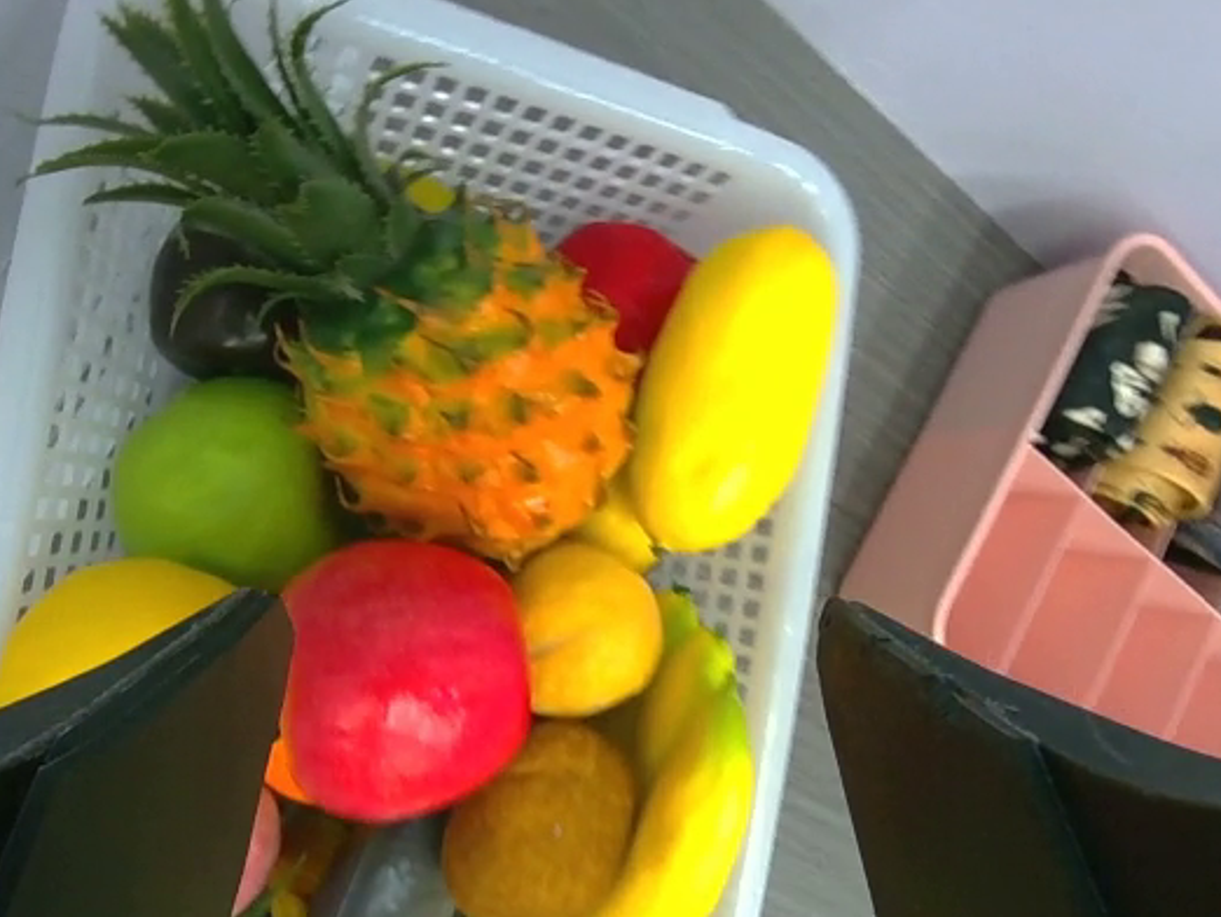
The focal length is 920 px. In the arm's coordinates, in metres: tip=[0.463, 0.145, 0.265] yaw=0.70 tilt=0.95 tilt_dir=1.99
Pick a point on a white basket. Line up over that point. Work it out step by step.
White basket: pixel (522, 92)
Where the gripper would land: (414, 582)
Gap right in the picture ≈ 0.044 m
Gap up in the picture ≈ 0.158 m
Picture right, in the arm's axes = (cos(yaw), sin(yaw)) = (cos(0.70), sin(0.70)) = (0.765, 0.644)
Picture up, in the arm's axes = (-sin(yaw), cos(yaw)) = (-0.644, 0.765)
Move = gap right * picture right + gap up * picture up = 0.044 * (0.765, 0.644) + 0.158 * (-0.644, 0.765) = (-0.068, 0.149) m
Goal = tip + move = (0.463, 0.145) + (-0.068, 0.149) = (0.395, 0.294) m
Length of the move = sqrt((-0.068)^2 + 0.149^2) = 0.164 m
Lined up to begin with (within 0.02 m)? 0.164 >= 0.02, so no
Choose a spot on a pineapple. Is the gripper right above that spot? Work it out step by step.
Pineapple: pixel (440, 384)
Where the gripper would land: (414, 582)
Gap right in the picture ≈ 0.008 m
Gap up in the picture ≈ 0.052 m
Picture right, in the arm's axes = (cos(yaw), sin(yaw)) = (cos(0.70), sin(0.70)) = (0.765, 0.644)
Picture up, in the arm's axes = (-sin(yaw), cos(yaw)) = (-0.644, 0.765)
Move = gap right * picture right + gap up * picture up = 0.008 * (0.765, 0.644) + 0.052 * (-0.644, 0.765) = (-0.027, 0.045) m
Goal = tip + move = (0.463, 0.145) + (-0.027, 0.045) = (0.436, 0.190) m
Length of the move = sqrt((-0.027)^2 + 0.045^2) = 0.052 m
Lined up (within 0.02 m)? 0.052 >= 0.02, so no
